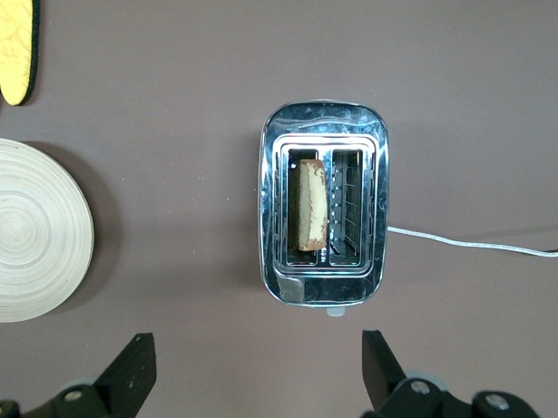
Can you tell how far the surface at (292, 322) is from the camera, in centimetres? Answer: It's roughly 61.1 centimetres from the lens.
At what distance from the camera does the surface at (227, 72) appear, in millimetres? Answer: That's 575 millimetres.
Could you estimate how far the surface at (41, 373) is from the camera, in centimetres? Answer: It's 62.6 centimetres away.
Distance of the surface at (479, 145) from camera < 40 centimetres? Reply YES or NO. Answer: NO
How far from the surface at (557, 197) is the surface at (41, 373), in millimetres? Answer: Close to 953 millimetres.
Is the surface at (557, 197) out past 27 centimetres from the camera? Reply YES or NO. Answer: YES
